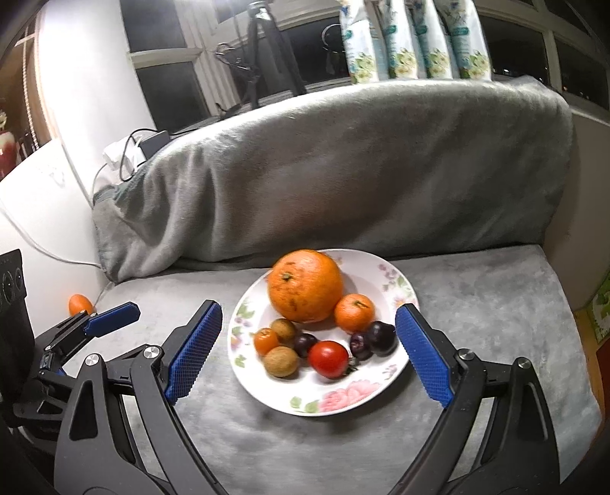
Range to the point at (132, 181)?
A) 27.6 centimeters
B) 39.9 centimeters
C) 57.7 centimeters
A) 27.6 centimeters

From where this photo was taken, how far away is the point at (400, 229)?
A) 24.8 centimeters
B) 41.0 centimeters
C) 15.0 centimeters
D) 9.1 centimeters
A) 24.8 centimeters

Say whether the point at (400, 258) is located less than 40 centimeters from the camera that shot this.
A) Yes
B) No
A) Yes

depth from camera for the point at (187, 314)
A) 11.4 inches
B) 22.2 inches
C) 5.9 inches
A) 11.4 inches

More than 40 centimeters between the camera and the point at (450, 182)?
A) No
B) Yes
A) No

